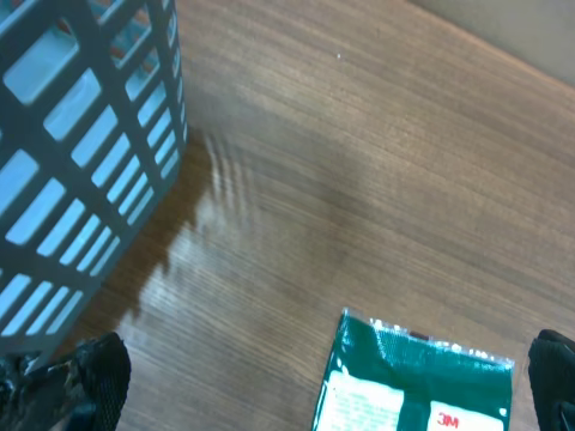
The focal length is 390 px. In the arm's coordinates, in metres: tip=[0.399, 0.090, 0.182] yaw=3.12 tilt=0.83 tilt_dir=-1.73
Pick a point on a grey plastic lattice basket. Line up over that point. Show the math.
Grey plastic lattice basket: at (68, 123)
Spot straight below the gripper: (288, 361)
Error right in the image ≈ -0.094 m
Error up in the image ≈ 0.080 m
Image right, in the arm's axes = (cos(yaw), sin(yaw)) = (cos(3.12), sin(3.12)) = (-1.000, 0.022)
Image up, in the arm's axes = (-sin(yaw), cos(yaw)) = (-0.022, -1.000)
Move = error right × image right + error up × image up = -0.094 × (-1.000, 0.022) + 0.080 × (-0.022, -1.000) = (0.092, -0.082) m
Target = tip + move = (0.399, 0.090) + (0.092, -0.082) = (0.491, 0.008) m
Distance to move = √(0.092² + (-0.082)²) = 0.123 m
Lined up to begin with (within 0.02 m)? 0.123 ≥ 0.02, so no
